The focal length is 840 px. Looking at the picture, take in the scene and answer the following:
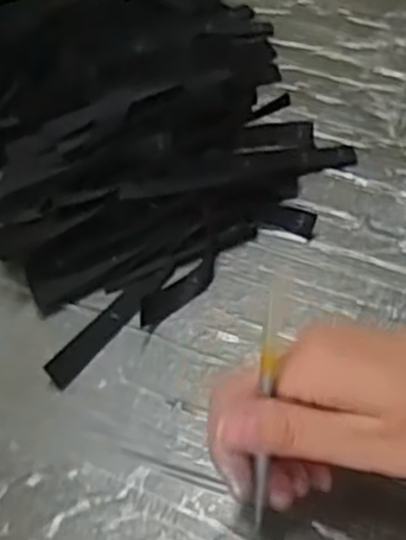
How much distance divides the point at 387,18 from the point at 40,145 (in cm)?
25.1

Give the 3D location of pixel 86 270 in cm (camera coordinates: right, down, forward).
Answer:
(-6.5, 0.0, 47.0)

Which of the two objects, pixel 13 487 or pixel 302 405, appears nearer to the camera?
pixel 302 405

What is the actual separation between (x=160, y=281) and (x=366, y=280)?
112 mm

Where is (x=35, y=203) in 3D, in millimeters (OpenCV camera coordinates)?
(-96, -38, 480)

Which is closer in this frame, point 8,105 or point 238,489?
point 238,489

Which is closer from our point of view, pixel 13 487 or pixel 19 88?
pixel 13 487

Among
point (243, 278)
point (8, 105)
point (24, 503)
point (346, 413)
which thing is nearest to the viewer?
point (346, 413)

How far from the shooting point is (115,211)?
475 millimetres

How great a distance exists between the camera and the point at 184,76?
52.1 centimetres

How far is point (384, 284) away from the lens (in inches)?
17.73

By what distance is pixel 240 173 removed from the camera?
1.614ft

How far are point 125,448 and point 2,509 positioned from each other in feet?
0.208

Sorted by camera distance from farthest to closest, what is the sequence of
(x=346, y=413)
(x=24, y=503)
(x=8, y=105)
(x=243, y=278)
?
(x=8, y=105), (x=243, y=278), (x=24, y=503), (x=346, y=413)

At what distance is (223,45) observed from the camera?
560mm

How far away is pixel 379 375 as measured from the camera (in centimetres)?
32.1

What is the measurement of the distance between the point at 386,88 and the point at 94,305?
9.19 inches

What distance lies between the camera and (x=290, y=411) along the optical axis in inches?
12.80

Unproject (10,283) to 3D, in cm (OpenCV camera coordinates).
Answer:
(-10.9, 0.7, 47.7)

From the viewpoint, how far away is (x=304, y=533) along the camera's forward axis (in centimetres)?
38.4

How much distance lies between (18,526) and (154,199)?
0.612 feet

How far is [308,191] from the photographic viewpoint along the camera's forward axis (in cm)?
49.2

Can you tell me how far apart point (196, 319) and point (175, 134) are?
117mm
